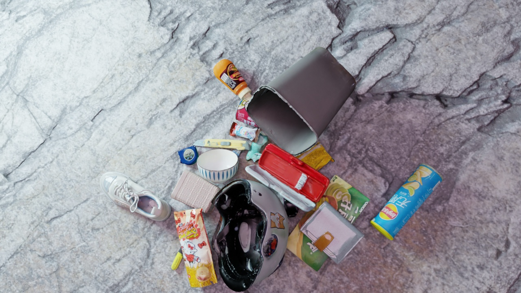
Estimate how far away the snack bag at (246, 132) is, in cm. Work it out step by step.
Edge pixels: (230, 128), (258, 135)
True size ≈ 8.5 cm
Size in the image = √((258 - 230)² + (135 - 128)²) = 29 px
Focal length ≈ 370 px
Depth = focal length · true size / size in the image = 370 · 8.5 / 29 = 108.4 cm
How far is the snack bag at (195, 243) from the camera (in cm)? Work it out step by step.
Edge pixels: (186, 210), (204, 286)
True size ≈ 21.4 cm
Size in the image = √((204 - 186)² + (286 - 210)²) = 78 px
Depth = focal length · true size / size in the image = 370 · 21.4 / 78 = 101.5 cm
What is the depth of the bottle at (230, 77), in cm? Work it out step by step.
Edge pixels: (217, 63), (251, 97)
True size ≈ 14.5 cm
Size in the image = √((251 - 217)² + (97 - 63)²) = 48 px
Depth = focal length · true size / size in the image = 370 · 14.5 / 48 = 111.8 cm
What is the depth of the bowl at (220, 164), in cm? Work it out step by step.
Edge pixels: (196, 164), (238, 164)
True size ≈ 11.9 cm
Size in the image = 238 - 196 = 42 px
Depth = focal length · true size / size in the image = 370 · 11.9 / 42 = 104.8 cm
